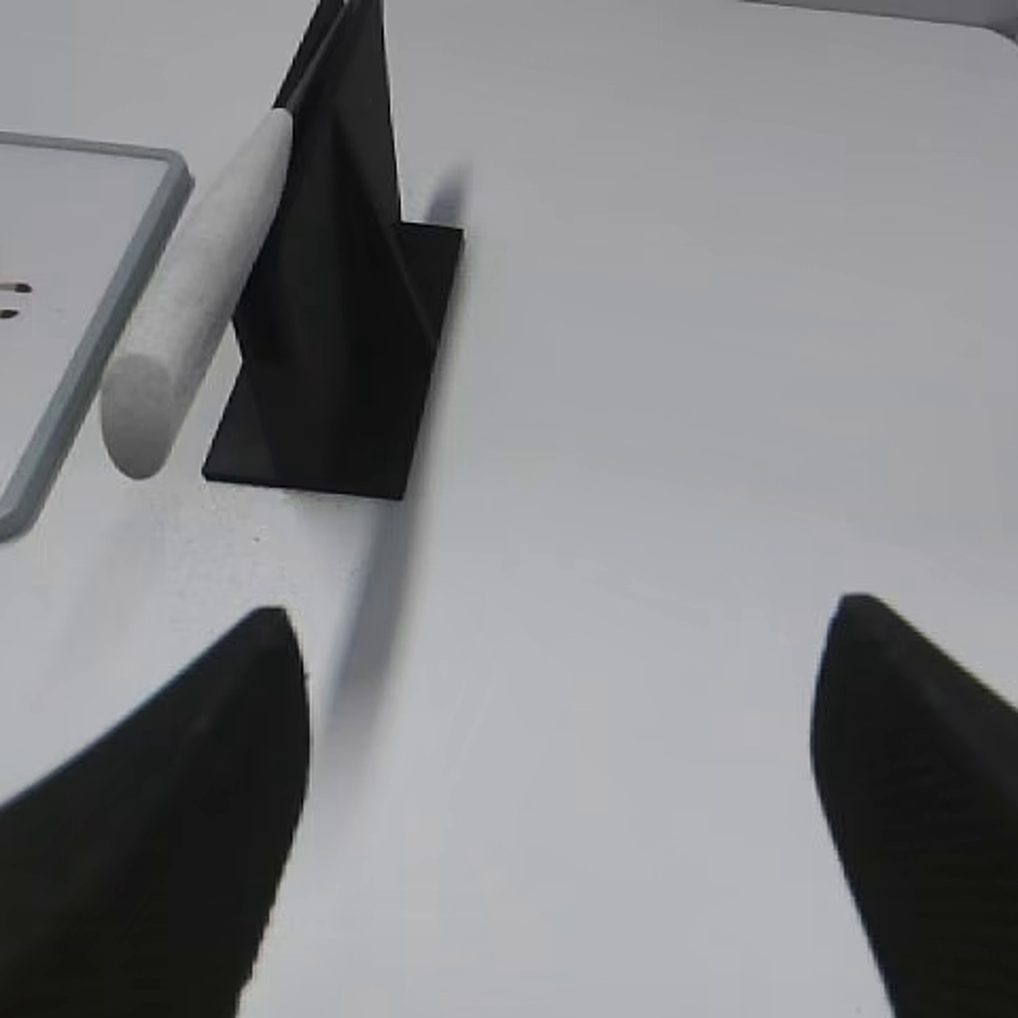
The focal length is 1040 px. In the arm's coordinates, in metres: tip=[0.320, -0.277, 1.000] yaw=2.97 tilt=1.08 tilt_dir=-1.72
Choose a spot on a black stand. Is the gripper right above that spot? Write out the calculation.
Black stand: at (353, 319)
Going straight down, the gripper lands: below the image
Gap right in the image ~ -0.086 m
Gap up in the image ~ 0.245 m
Image right, in the arm's axes = (cos(yaw), sin(yaw)) = (cos(2.97), sin(2.97)) = (-0.985, 0.171)
Image up, in the arm's axes = (-sin(yaw), cos(yaw)) = (-0.171, -0.985)
Move = gap right * image right + gap up * image up = -0.086 * (-0.985, 0.171) + 0.245 * (-0.171, -0.985) = (0.043, -0.256) m
Target = tip + move = (0.320, -0.277) + (0.043, -0.256) = (0.363, -0.533) m
Length of the move = sqrt(0.043**2 + (-0.256)**2) = 0.260 m
Lined up (within 0.02 m)? 0.260 >= 0.02, so no
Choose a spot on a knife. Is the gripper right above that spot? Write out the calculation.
Knife: at (196, 319)
Going straight down, the gripper lands: below the image
Gap right in the image ~ -0.094 m
Gap up in the image ~ 0.139 m
Image right, in the arm's axes = (cos(yaw), sin(yaw)) = (cos(2.97), sin(2.97)) = (-0.985, 0.171)
Image up, in the arm's axes = (-sin(yaw), cos(yaw)) = (-0.171, -0.985)
Move = gap right * image right + gap up * image up = -0.094 * (-0.985, 0.171) + 0.139 * (-0.171, -0.985) = (0.069, -0.153) m
Target = tip + move = (0.320, -0.277) + (0.069, -0.153) = (0.389, -0.430) m
Length of the move = sqrt(0.069**2 + (-0.153)**2) = 0.168 m
Lined up (within 0.02 m)? 0.168 >= 0.02, so no
